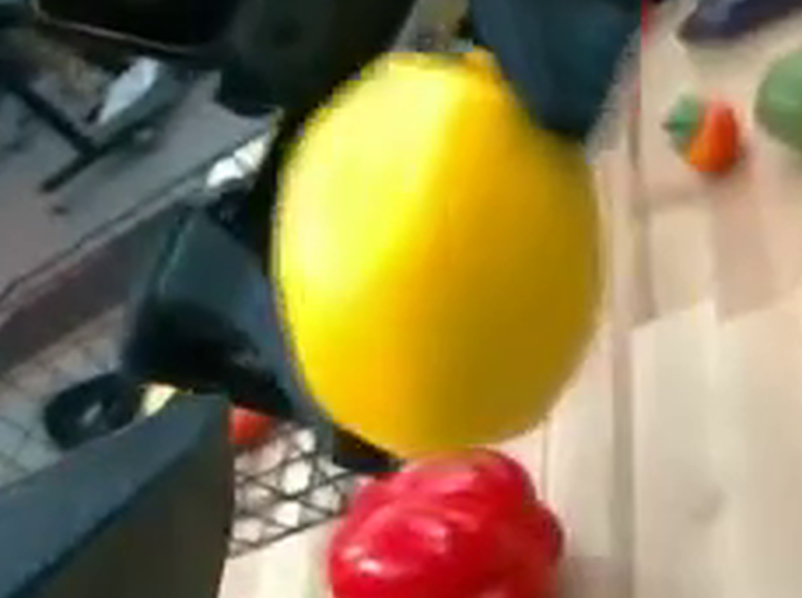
If y counts upward from the bottom of the image, does min(y of the lemon, y of the red pepper at pixel (446, 543)) equal the y of the lemon? No
In a y-up frame laid over the photo, is the y component of the offset vector from the lemon toward the red pepper at pixel (446, 543) positive or negative? Negative
Subtracting the camera distance of the red pepper at pixel (446, 543) from that of the lemon, is the result negative or positive? Negative
